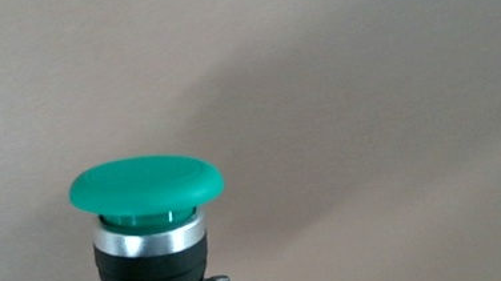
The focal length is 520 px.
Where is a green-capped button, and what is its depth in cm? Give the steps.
Pixel: (148, 193)
Edges: (69, 194), (219, 194)
Span in the image = 219 - 69 = 150 px
Actual span: about 3.8 cm
Depth = focal length * actual span / span in the image = 520 * 3.8 / 150 = 13.2 cm
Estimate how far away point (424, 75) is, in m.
0.216
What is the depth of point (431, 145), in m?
0.223
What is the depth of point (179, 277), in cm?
12.8
